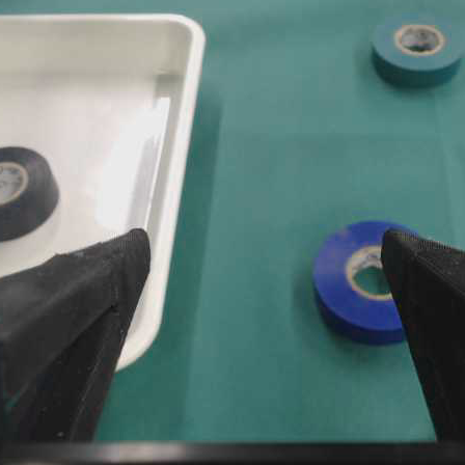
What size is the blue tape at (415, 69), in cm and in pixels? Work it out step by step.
True span ≈ 6.7 cm
Edges: (374, 50), (462, 50)
Span in the image = 462 − 374 = 88 px
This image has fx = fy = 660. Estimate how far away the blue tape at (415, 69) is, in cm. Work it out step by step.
Distance from the camera = focal length × true span ÷ span in the image = 660 × 6.7 ÷ 88 = 50.2 cm
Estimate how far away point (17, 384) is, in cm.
9.5
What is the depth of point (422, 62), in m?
0.497
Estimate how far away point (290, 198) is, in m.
0.446
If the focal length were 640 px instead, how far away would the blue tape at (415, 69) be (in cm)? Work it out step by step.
Distance from the camera = focal length × true span ÷ span in the image = 640 × 6.7 ÷ 88 = 48.7 cm
